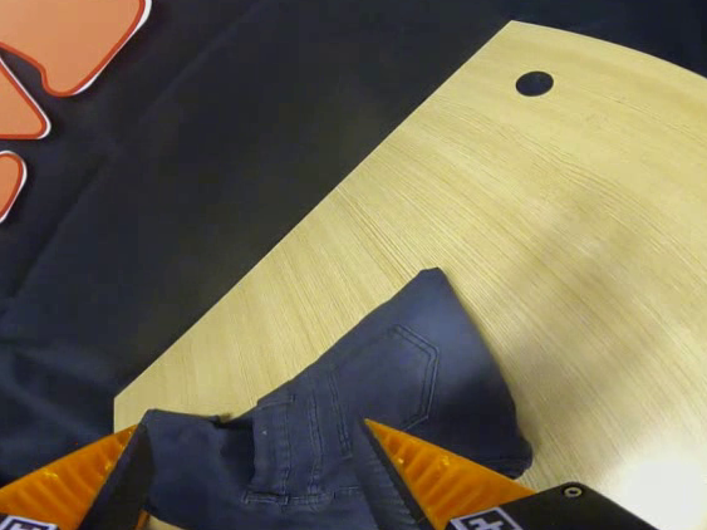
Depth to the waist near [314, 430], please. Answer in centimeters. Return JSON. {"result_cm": 35.0}
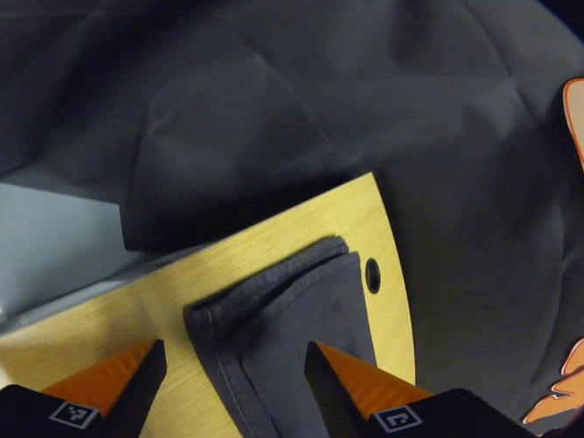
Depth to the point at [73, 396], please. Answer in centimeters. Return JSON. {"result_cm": 5.7}
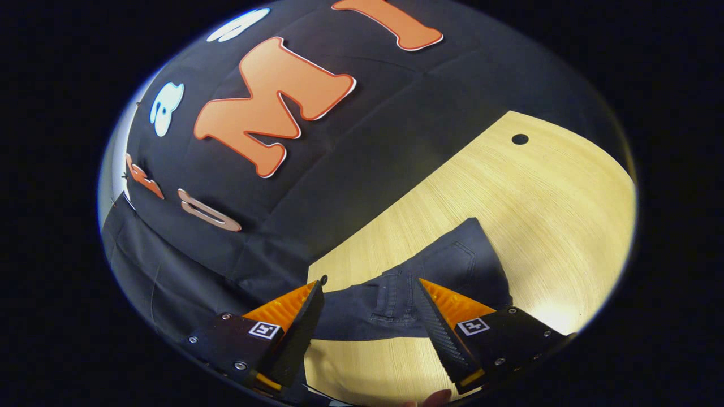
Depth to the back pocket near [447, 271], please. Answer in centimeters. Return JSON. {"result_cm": 26.9}
